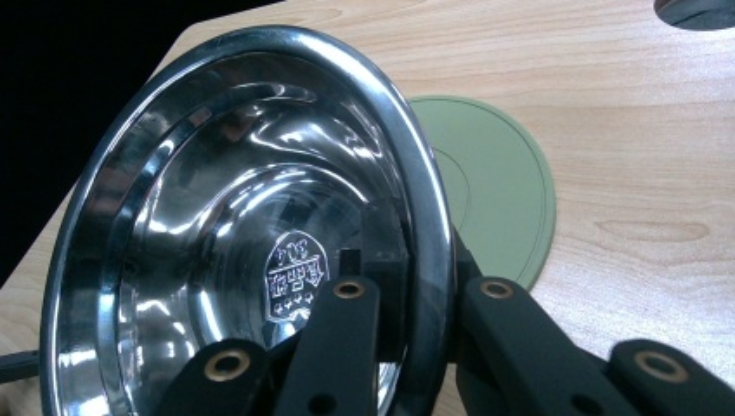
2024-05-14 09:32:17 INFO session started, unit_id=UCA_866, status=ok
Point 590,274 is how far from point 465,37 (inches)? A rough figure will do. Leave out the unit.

7

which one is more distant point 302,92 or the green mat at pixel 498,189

green mat at pixel 498,189

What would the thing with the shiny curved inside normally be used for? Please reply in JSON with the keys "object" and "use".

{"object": "metal bowl", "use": "holding, mixing or serving food"}

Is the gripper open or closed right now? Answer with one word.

Closed

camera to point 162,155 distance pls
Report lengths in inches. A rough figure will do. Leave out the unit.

7

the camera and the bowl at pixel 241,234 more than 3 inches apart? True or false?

true

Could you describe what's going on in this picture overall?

A black gripper is holding a shiny metal bowl by its rim, tilted so that its inside faces the camera. Behind it, a flat round green mat lies on a light wood-grain tabletop. The area beyond the table's edge at the upper left is dark.

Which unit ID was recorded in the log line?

The recorded unit ID is UCA_866.

